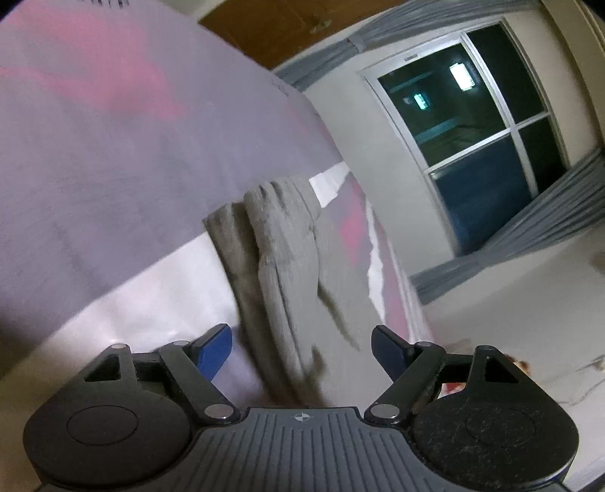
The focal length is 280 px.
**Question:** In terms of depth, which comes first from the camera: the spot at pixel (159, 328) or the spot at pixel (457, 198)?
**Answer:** The spot at pixel (159, 328) is nearer the lens.

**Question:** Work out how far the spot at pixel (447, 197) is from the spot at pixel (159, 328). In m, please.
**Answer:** Just about 2.23 meters.

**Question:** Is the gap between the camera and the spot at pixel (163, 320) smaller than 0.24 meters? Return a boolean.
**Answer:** true

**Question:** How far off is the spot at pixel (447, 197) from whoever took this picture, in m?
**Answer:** Somewhere near 1.93 meters.

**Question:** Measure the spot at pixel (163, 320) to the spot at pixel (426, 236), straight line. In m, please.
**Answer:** The distance is about 2.20 meters.

